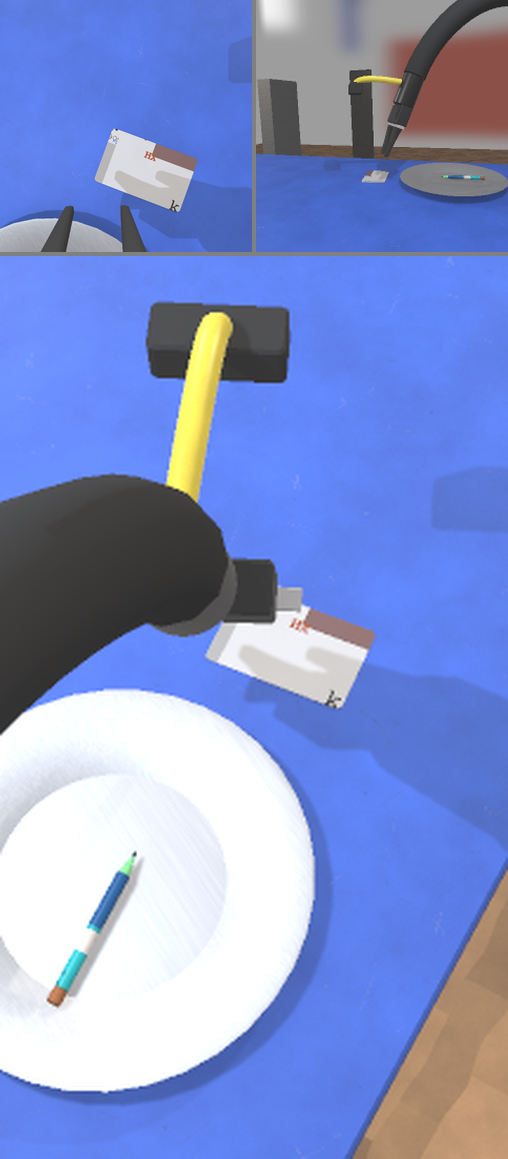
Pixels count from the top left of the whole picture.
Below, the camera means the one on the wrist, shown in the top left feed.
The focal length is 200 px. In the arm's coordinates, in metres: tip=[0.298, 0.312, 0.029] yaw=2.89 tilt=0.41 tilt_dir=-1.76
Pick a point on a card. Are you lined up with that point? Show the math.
Card: at (146, 170)
Where the gripper would land: (102, 182)
Gap right in the picture ≈ 0.041 m
Gap up in the picture ≈ 0.013 m
Picture right, in the arm's axes = (cos(yaw), sin(yaw)) = (cos(2.89), sin(2.89)) = (-0.969, 0.249)
Picture up, in the arm's axes = (-sin(yaw), cos(yaw)) = (-0.249, -0.969)
Move = gap right · picture right + gap up · picture up = 0.041 · (-0.969, 0.249) + 0.013 · (-0.249, -0.969) = (-0.043, -0.002) m
Goal = tip + move = (0.298, 0.312) + (-0.043, -0.002) = (0.255, 0.310) m
Distance to move = √((-0.043)² + (-0.002)²) = 0.043 m
Lined up (within 0.02 m)? 0.043 ≥ 0.02, so no
